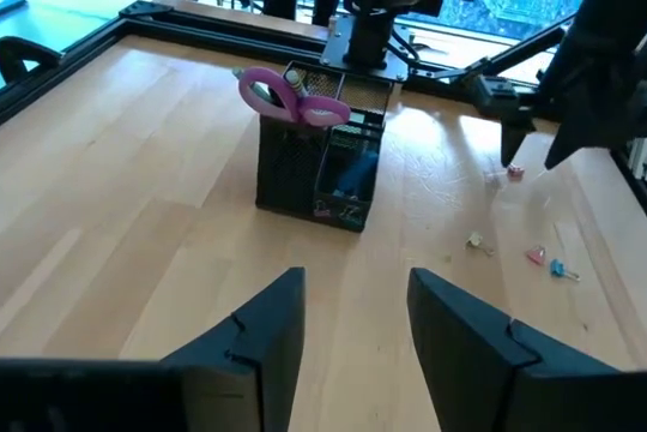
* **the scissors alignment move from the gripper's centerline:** 0.7 cm to the left, 3.4 cm up
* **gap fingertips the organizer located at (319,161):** 22.3 cm
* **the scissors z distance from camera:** 26.3 cm
